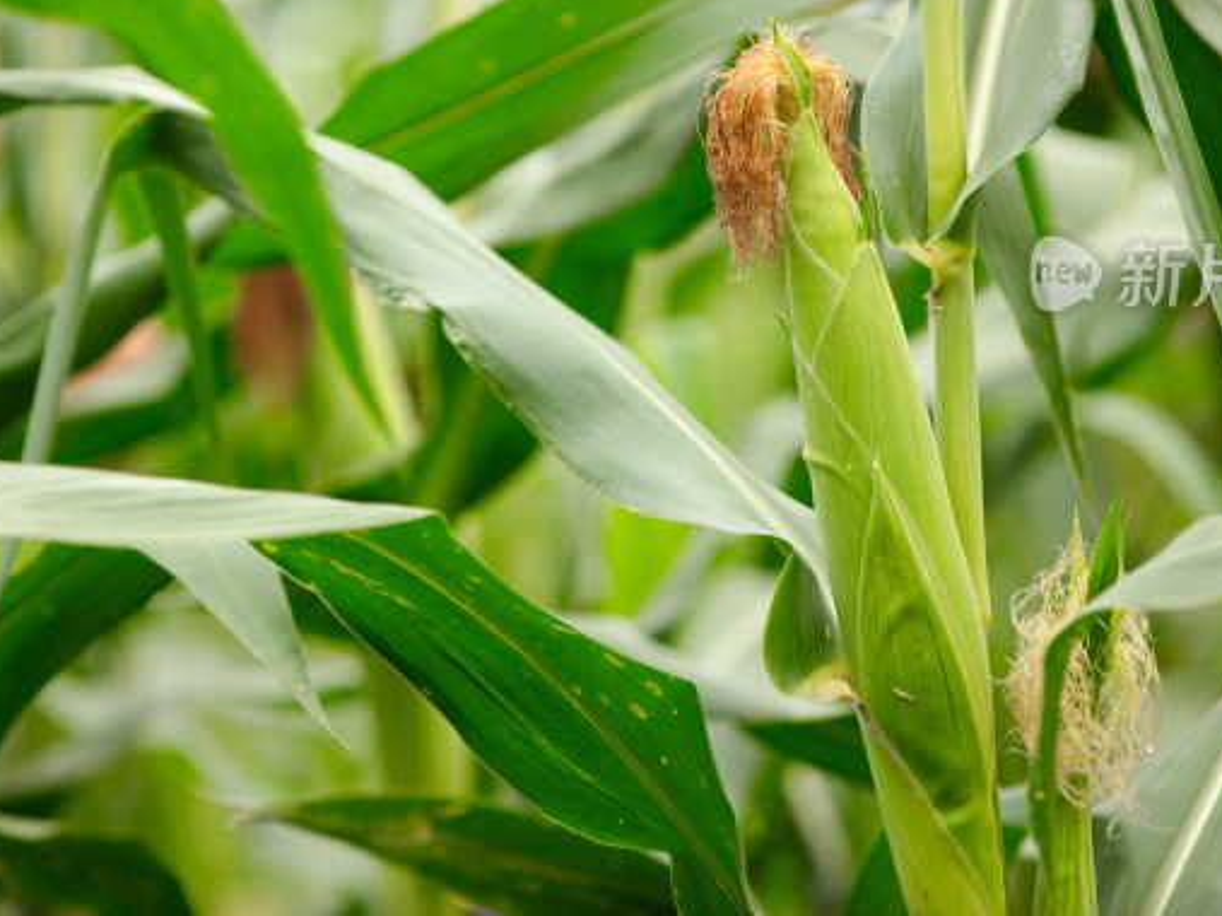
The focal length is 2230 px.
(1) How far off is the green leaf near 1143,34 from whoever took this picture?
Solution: It's about 67.5 cm away.
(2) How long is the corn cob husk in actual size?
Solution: About 25.5 cm, I think.
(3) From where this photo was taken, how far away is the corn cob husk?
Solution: I'd estimate 62.7 cm.
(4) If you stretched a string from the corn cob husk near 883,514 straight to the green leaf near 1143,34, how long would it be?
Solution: Looks like 17.1 cm.
